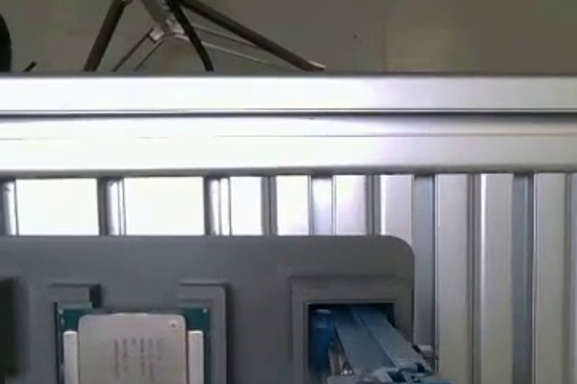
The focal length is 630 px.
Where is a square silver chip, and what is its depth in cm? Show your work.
Position in the image: (131, 354)
Endpoints: (78, 372), (187, 372)
Apparent size = 187 - 78 = 109 px
True size ≈ 3.9 cm
Distance = focal length * true size / apparent size = 630 * 3.9 / 109 = 22.5 cm
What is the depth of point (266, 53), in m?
0.986
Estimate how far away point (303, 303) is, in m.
0.228
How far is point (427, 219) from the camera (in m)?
0.255
